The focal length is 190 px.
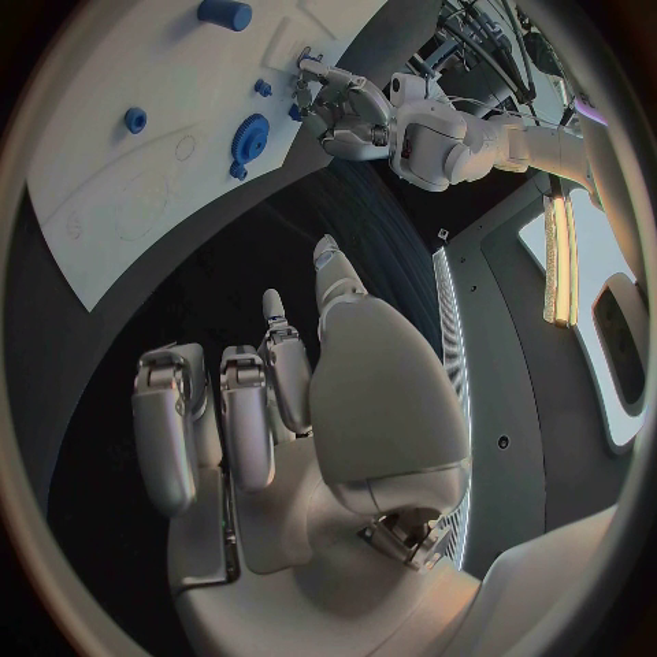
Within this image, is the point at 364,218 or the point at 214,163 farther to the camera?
the point at 364,218

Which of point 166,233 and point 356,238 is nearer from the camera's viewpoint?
point 166,233

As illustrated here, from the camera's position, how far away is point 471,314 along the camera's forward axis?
1.421 m

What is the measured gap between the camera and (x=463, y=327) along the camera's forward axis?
1431mm

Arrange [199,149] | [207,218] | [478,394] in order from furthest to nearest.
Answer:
[478,394] → [207,218] → [199,149]

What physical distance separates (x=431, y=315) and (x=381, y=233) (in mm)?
825

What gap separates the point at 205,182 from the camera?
180mm

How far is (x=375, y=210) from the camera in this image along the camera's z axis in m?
1.671

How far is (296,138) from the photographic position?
0.316 metres

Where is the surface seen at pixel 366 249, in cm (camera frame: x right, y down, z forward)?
(30.5, -45.8, 126.3)

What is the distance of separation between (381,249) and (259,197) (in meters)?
1.259

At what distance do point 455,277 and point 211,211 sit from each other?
243.6 centimetres

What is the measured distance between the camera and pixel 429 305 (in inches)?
66.92

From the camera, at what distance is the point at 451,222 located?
2.228 m

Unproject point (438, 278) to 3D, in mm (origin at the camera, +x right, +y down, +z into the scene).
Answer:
(1509, -532, 2114)

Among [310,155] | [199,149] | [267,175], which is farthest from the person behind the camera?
[310,155]

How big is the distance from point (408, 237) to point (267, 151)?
2.197 metres

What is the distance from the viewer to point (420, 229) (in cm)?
239.0

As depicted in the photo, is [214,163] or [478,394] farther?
[478,394]

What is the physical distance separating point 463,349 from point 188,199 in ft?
5.934

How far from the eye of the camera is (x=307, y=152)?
0.416 m

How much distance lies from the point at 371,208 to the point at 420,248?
3.449 ft

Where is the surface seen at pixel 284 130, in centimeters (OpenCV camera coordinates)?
(-6.8, -27.3, 24.3)
